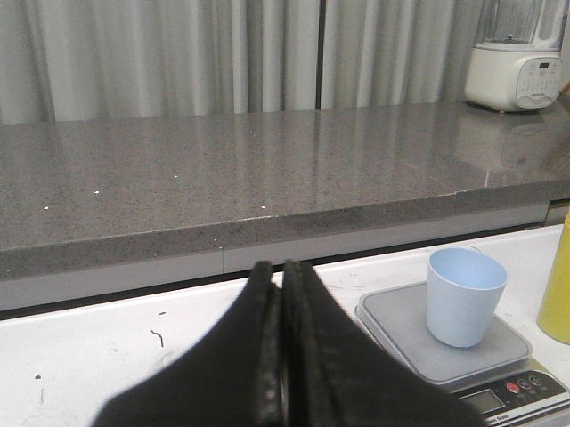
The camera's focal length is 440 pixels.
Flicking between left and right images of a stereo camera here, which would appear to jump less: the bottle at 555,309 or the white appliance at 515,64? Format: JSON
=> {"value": "the white appliance"}
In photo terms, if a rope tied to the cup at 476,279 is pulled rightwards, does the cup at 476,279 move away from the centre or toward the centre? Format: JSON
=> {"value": "away from the centre"}
